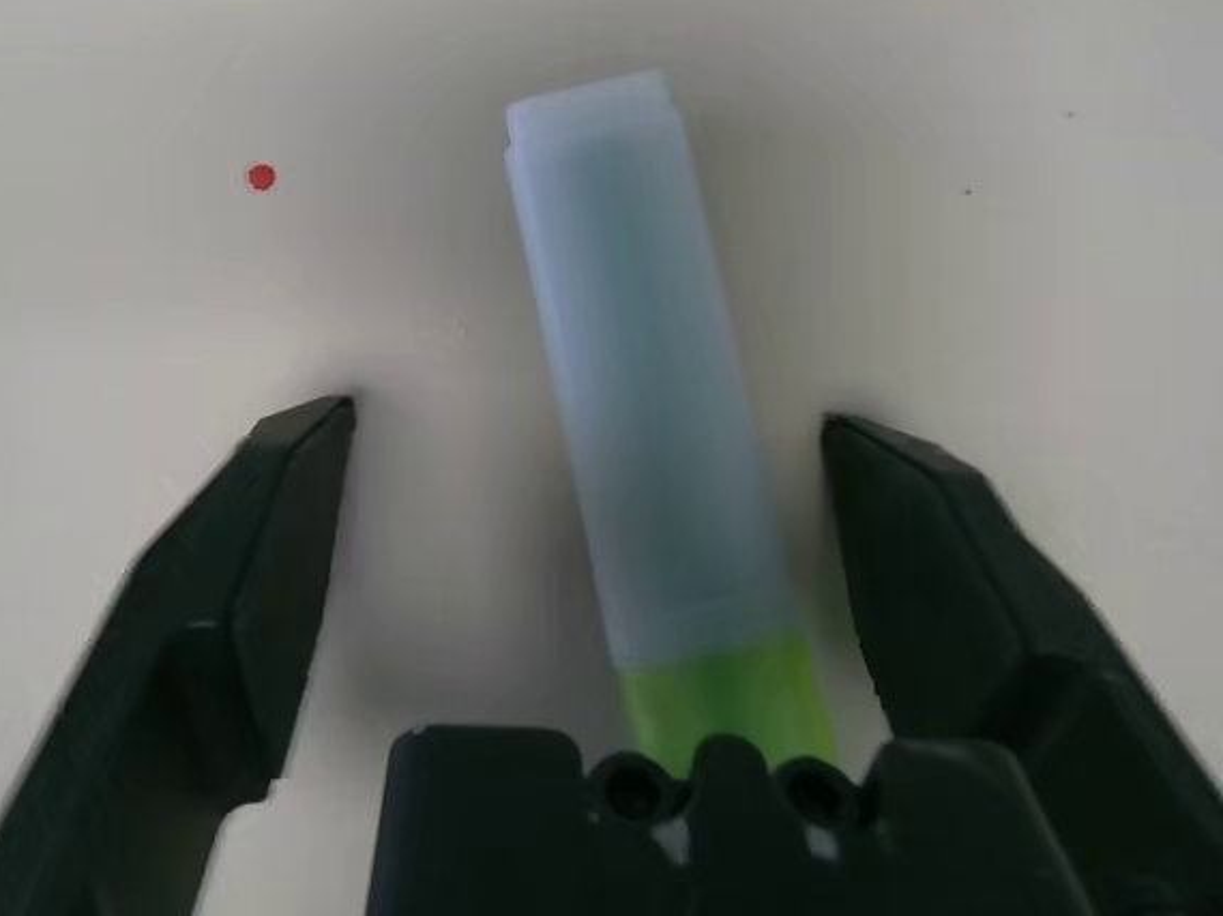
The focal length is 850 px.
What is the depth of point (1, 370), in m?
0.124
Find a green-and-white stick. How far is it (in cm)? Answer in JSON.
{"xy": [655, 423], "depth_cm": 11.0}
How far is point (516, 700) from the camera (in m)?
0.117
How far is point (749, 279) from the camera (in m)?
0.117
